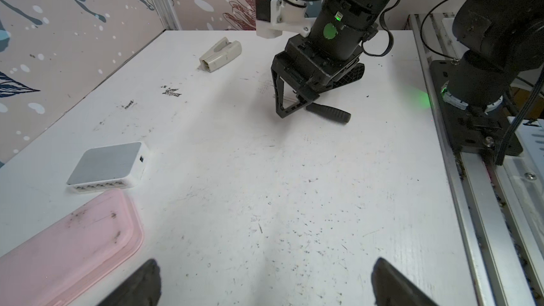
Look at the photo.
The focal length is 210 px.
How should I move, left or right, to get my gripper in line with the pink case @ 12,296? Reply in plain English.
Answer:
To line up with the pink case @ 12,296, the gripper must shift left.
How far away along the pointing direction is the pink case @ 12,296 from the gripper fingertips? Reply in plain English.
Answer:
Only counting the approach direction, the pink case @ 12,296 is forward of the fingertip plane by 70 millimeters.
